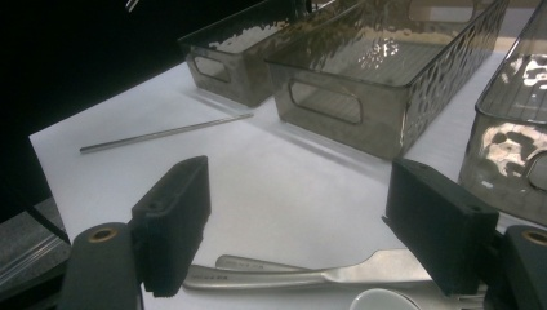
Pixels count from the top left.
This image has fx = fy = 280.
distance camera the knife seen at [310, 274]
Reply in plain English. Approximately 7.3 inches.
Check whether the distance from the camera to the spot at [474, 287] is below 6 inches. Yes
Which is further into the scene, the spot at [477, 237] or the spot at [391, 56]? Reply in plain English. The spot at [391, 56] is further.
